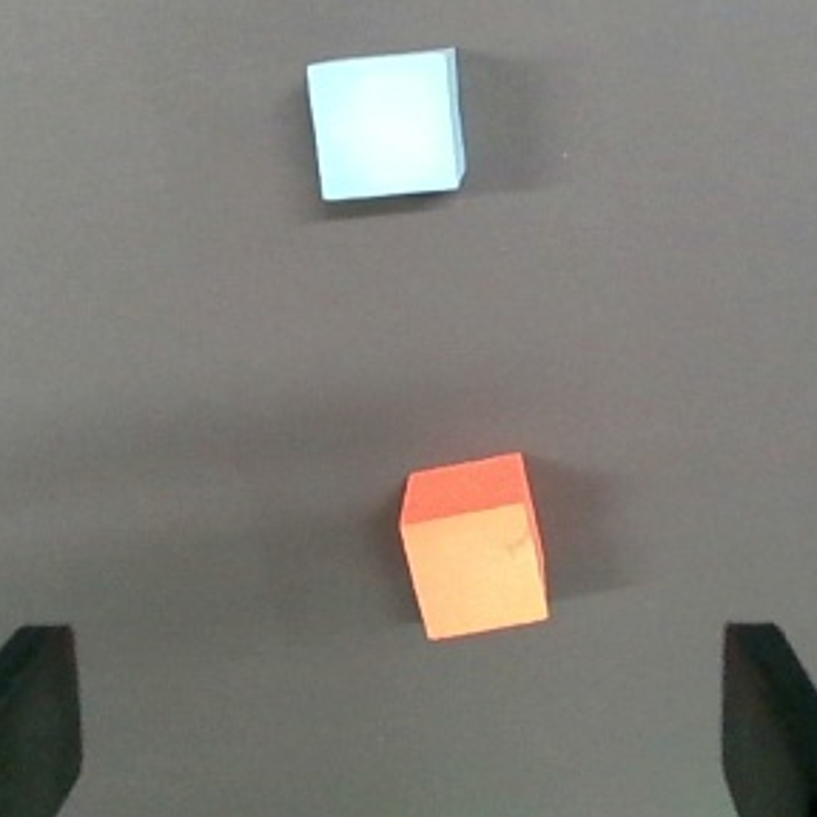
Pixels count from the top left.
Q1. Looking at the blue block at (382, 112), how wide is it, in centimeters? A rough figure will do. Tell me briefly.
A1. I'd say 6 cm.

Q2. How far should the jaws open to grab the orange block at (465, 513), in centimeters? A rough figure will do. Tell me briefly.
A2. About 6 cm, judging by the image.

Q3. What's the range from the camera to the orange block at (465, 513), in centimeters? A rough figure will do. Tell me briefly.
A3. That's 52 cm.

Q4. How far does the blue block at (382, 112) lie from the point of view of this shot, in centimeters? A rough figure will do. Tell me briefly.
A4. The camera is 47 cm from the blue block at (382, 112).

